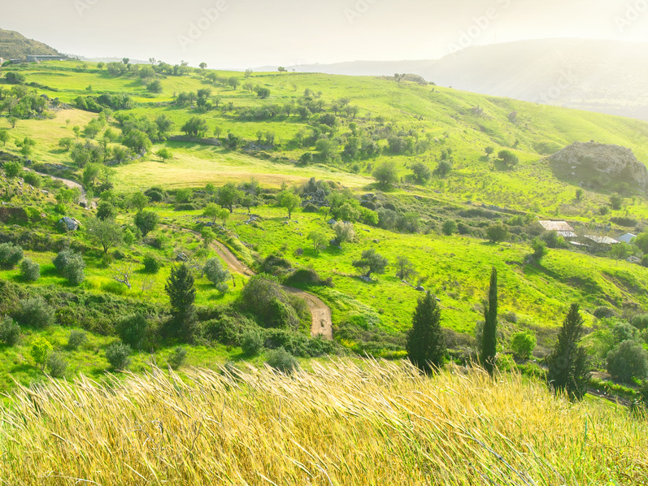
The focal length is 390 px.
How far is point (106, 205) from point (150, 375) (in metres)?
50.2

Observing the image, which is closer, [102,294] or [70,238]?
[102,294]

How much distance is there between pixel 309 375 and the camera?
5.69 m

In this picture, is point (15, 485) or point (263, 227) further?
point (263, 227)

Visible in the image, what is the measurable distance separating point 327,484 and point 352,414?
1.03 metres

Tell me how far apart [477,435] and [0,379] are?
2292 cm

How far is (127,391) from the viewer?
201 inches

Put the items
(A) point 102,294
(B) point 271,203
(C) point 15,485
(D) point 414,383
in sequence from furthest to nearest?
(B) point 271,203, (A) point 102,294, (D) point 414,383, (C) point 15,485

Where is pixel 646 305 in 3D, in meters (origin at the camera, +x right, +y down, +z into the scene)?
(46.12, 9.04, 57.47)

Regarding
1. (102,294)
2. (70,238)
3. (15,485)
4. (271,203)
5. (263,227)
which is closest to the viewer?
(15,485)

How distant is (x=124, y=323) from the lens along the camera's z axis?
25.9 m

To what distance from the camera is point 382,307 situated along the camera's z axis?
40.7 metres

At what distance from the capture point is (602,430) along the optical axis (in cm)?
547

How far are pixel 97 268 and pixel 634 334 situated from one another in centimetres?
5285

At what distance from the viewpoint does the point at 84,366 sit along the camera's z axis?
2116 centimetres

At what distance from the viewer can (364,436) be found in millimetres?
4226

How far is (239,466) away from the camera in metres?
3.86

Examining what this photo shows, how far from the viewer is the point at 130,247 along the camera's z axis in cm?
4132

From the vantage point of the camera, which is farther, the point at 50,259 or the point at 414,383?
the point at 50,259

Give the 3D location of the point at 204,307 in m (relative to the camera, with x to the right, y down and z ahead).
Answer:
(-9.90, 5.35, 31.53)

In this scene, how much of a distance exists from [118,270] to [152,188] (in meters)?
42.0

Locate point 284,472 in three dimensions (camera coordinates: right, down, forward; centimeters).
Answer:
(-37, 218, 365)

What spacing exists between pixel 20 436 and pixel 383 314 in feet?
120
